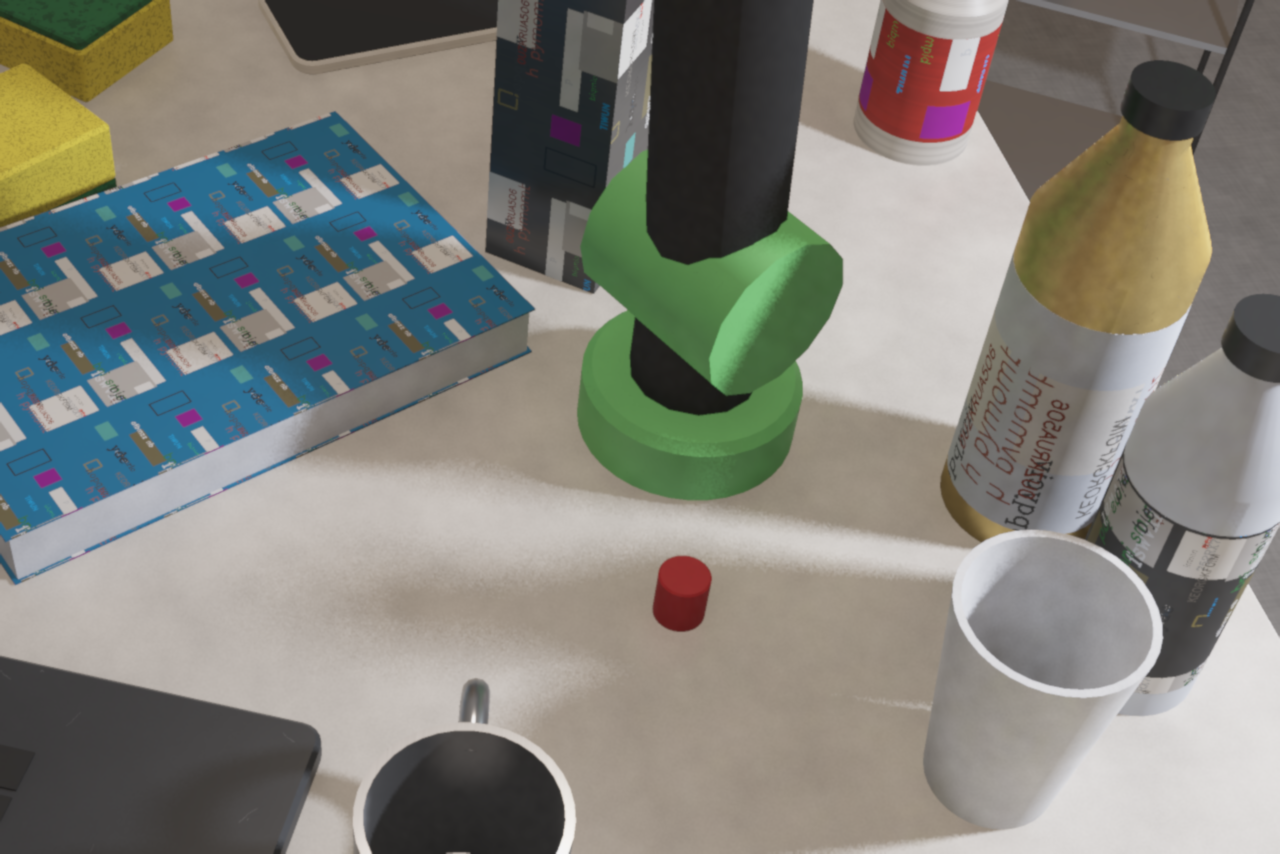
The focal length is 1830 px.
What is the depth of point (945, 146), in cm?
95.0
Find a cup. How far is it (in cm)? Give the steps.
Location: (1048, 638)
Opposite edges: (929, 786), (1104, 550)
Size in pixels = √((1104 − 929)² + (786 − 550)²) = 294 px
Real size ≈ 11.2 cm
Depth = focal length × real size ÷ size in pixels = 1830 × 11.2 ÷ 294 = 69.7 cm
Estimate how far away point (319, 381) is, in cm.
76.5
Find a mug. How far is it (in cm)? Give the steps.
Location: (464, 791)
Opposite edges: (371, 766), (557, 766)
Size in pixels = 557 − 371 = 186 px
Real size ≈ 5.9 cm
Depth = focal length × real size ÷ size in pixels = 1830 × 5.9 ÷ 186 = 58.0 cm
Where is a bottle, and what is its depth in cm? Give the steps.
Location: (1085, 317)
Opposite edges: (1005, 277), (1177, 335)
Size in pixels = √((1177 − 1005)² + (335 − 277)²) = 182 px
Real size ≈ 6.7 cm
Depth = focal length × real size ÷ size in pixels = 1830 × 6.7 ÷ 182 = 67.4 cm
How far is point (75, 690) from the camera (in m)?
0.665
